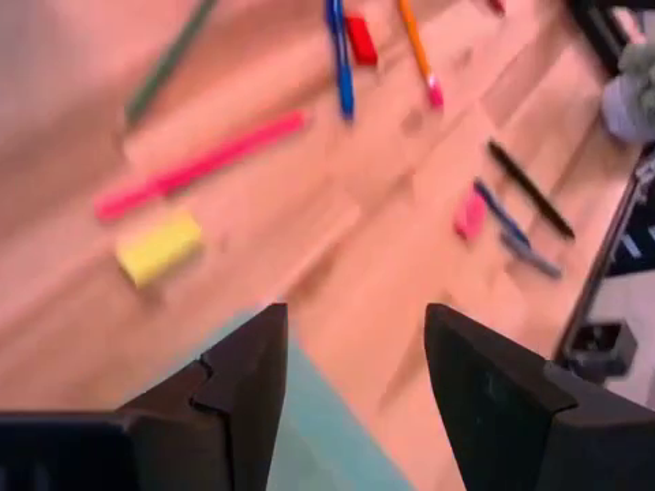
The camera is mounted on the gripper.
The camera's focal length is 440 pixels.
Please report the distance between the lens and point (479, 370). A rough figure will do.
Answer:
I'd estimate 3 inches.
Please report the distance between the lens and point (373, 343). A rough figure will do.
Answer:
I'd estimate 13 inches.
Please report the distance between the lens and point (359, 48). A rough figure will do.
Answer:
I'd estimate 15 inches.
Please report the distance between the lens and point (564, 68). A rough figure will do.
Answer:
I'd estimate 22 inches.
